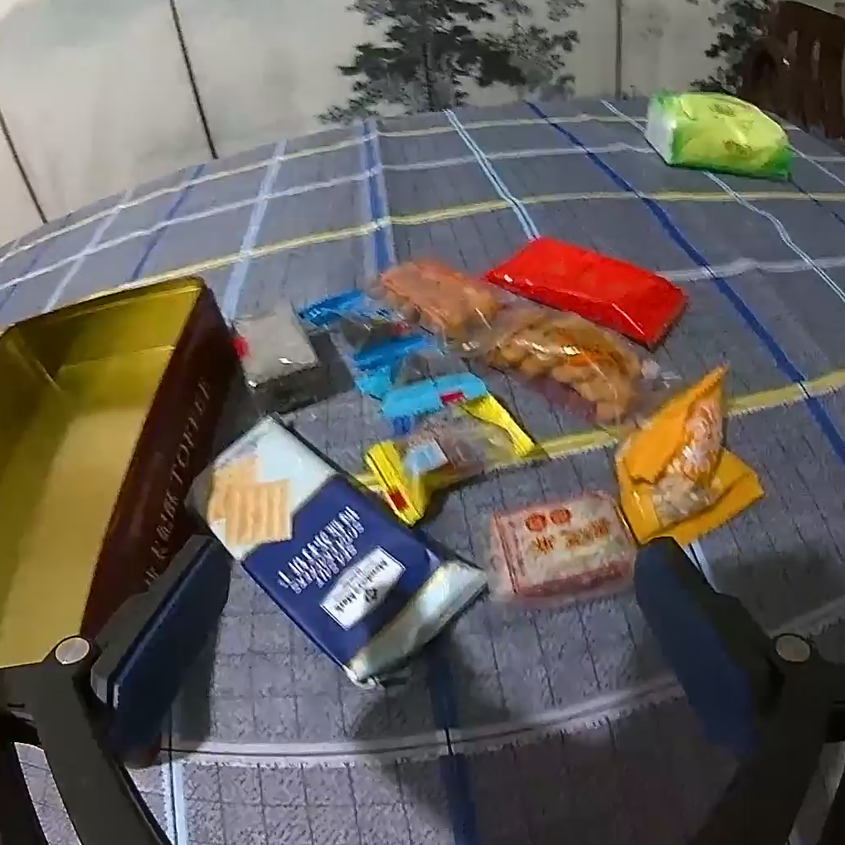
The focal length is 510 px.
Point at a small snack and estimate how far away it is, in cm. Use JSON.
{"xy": [570, 546], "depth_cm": 15.6}
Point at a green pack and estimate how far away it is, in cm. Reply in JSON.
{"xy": [705, 130], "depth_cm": 37.1}
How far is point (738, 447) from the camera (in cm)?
20.0
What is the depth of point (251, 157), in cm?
52.4
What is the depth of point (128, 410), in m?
0.255
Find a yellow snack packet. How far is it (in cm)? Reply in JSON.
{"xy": [474, 437], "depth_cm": 19.7}
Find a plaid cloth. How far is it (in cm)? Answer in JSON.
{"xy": [543, 767], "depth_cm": 12.7}
